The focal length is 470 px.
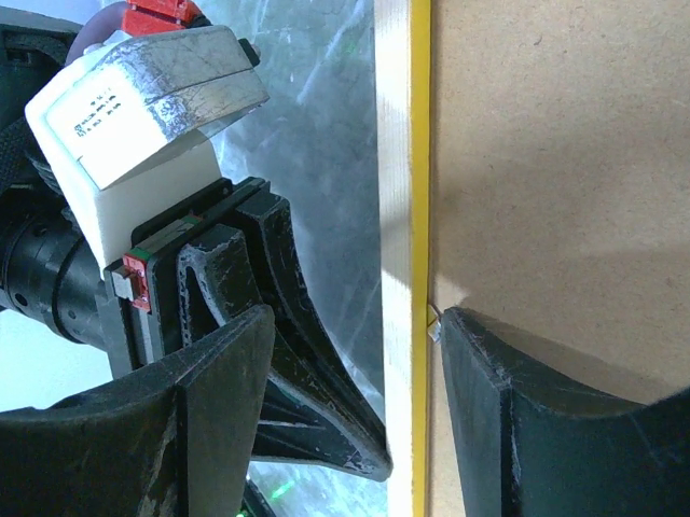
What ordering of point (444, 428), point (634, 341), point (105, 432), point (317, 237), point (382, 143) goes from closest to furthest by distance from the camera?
point (105, 432) < point (634, 341) < point (382, 143) < point (444, 428) < point (317, 237)

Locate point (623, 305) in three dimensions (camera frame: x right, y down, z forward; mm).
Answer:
(71, 12, 114)

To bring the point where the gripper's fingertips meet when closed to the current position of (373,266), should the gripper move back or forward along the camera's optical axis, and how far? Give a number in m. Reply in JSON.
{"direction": "forward", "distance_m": 0.047}

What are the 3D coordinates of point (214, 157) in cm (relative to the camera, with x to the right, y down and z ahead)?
(-4.7, -3.6, 17.0)

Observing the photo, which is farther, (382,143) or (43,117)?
(382,143)

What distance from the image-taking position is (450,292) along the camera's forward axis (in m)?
0.160

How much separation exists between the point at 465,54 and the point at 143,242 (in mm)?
110

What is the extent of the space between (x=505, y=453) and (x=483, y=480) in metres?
0.019

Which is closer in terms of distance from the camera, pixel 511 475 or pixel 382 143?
pixel 511 475

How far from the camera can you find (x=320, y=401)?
0.176 meters

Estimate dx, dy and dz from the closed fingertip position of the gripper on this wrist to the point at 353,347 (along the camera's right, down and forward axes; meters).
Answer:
(0.000, 0.025, 0.079)

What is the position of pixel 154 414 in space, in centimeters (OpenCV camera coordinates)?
(-2.8, 2.3, 7.1)

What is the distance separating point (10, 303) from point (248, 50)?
0.137m

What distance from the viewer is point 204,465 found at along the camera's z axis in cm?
9.1

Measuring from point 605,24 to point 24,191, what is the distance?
205 millimetres

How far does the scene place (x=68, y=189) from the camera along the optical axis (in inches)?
5.19

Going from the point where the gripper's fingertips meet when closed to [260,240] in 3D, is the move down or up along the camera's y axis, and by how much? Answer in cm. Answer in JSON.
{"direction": "up", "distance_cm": 2.4}

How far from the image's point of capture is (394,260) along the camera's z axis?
171mm

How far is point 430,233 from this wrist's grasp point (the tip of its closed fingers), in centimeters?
3.8

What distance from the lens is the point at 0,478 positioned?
4.8cm

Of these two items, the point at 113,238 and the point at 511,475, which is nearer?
the point at 511,475

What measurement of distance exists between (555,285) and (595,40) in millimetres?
63

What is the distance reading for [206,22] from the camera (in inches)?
5.06

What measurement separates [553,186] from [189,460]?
10.5cm

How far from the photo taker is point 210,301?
0.484ft

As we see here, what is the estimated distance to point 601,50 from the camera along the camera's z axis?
0.102 m

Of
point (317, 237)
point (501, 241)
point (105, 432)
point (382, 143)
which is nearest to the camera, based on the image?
point (105, 432)
